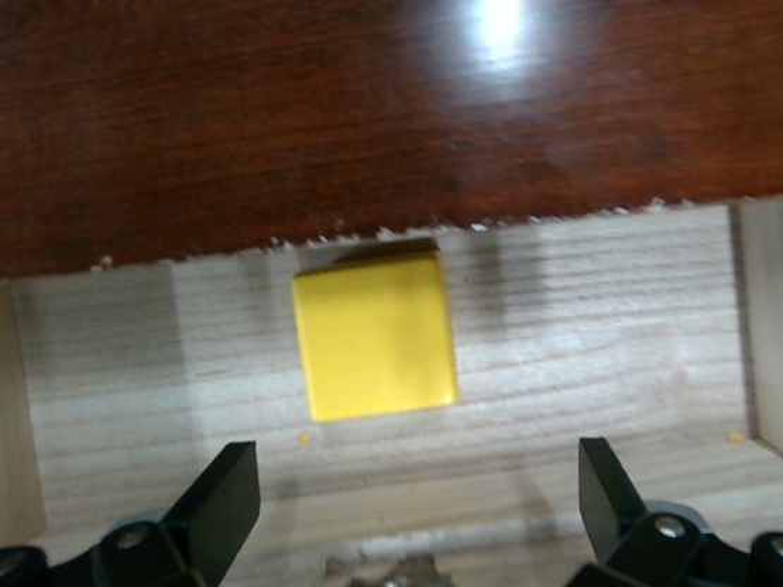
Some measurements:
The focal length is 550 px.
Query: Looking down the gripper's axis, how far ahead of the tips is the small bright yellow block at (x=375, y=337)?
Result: approx. 1.7 cm
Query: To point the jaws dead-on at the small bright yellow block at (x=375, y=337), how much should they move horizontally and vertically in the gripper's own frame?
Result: left by 1.5 cm, up by 3.0 cm
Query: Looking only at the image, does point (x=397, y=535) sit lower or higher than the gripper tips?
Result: lower
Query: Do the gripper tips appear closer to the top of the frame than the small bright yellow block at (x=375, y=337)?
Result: no
